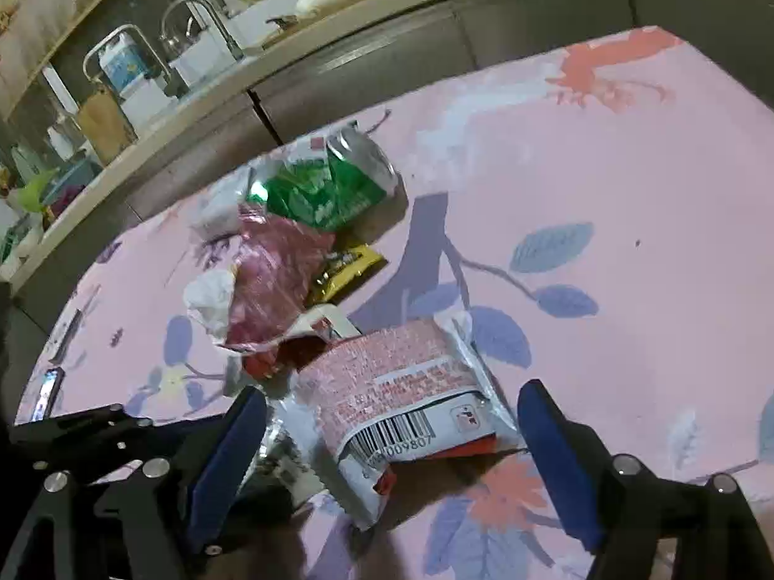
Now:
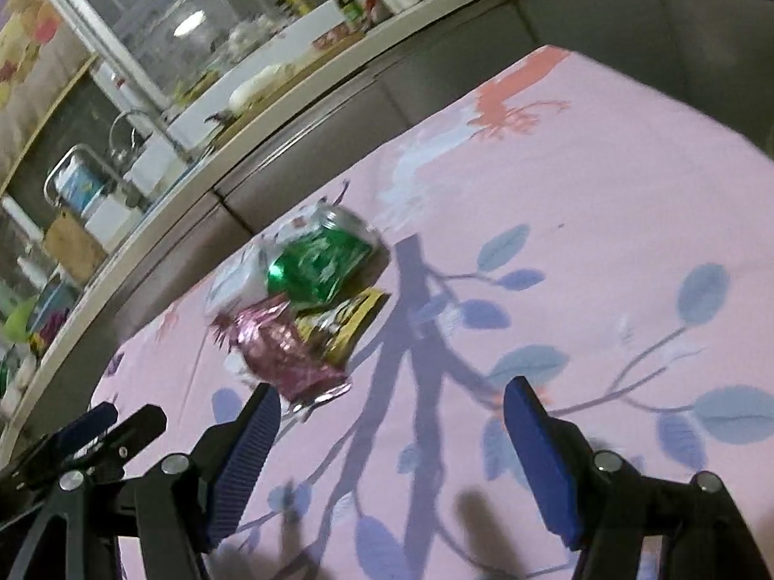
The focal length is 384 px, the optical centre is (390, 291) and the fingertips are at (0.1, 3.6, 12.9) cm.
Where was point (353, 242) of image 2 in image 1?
[362, 183]
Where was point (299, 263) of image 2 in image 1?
[292, 192]
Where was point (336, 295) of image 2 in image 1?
[330, 242]
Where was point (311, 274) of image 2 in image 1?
[303, 208]
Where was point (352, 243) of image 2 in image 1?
[360, 183]
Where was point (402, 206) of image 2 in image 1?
[441, 154]
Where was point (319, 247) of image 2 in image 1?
[324, 178]
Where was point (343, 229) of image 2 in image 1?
[356, 163]
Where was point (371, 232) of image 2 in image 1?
[392, 175]
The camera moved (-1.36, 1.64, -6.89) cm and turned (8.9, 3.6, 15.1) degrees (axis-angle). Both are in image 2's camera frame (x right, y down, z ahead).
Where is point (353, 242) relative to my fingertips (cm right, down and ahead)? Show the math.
Same point in image 1: (362, 183)
Lens distortion: small
With the camera's turn undone = (362, 183) rotated by (-8.9, -3.6, -15.1) degrees = (320, 258)
Parallax in x = 320 − 353 = -33 px
Pixels from centre = 320 − 390 = -70 px
Depth = (focal length × move right − pixels from centre × move ahead) / parallax = (384 × (-1.36) − (-70) × (-6.89)) / (-33) = (-522.24 − 482.3) / (-33) = -1004.54 / (-33) = 30.4 cm
Right of the camera = (x − centre x) × depth / focal length = (353 − 390) × 30.4 / 384 = -2.9 cm
Down from the camera = (y − centre y) × depth / focal length = (242 − 291) × 30.4 / 384 = -3.9 cm
From the fingertips = (right, down, depth) − fingertips = (-2.9, -3.9, 30.4) − (0.1, 3.6, 12.9) = (-3.0, -7.5, 17.5) cm
Between the fingers? no
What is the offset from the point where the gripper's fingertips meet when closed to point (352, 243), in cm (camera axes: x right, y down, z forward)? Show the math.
Same point in image 1: (360, 183)
Lens distortion: small
With the camera's turn undone = (360, 183) rotated by (-8.9, -3.6, -15.1) degrees = (318, 258)
Parallax in x = 318 − 352 = -34 px
Pixels from centre = 318 − 390 = -72 px
Depth = (focal length × move right − pixels from centre × move ahead) / parallax = (384 × (-1.36) − (-72) × (-6.89)) / (-34) = (-522.24 − 496.08) / (-34) = -1018.32 / (-34) = 30.0 cm
Right of the camera = (x − centre x) × depth / focal length = (352 − 390) × 30.0 / 384 = -3.0 cm
Down from the camera = (y − centre y) × depth / focal length = (243 − 291) × 30.0 / 384 = -3.8 cm
From the fingertips = (right, down, depth) − fingertips = (-3.0, -3.8, 30.0) − (0.1, 3.6, 12.9) = (-3.1, -7.4, 17.1) cm
Between the fingers? no
